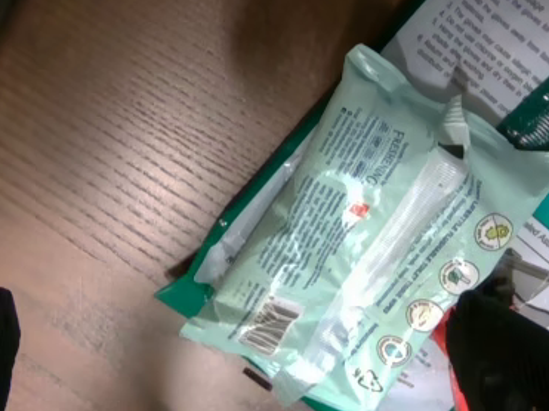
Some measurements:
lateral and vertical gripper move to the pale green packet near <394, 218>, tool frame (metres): right: 0.06, then down: 0.02
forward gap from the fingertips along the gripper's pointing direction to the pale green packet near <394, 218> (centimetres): 7
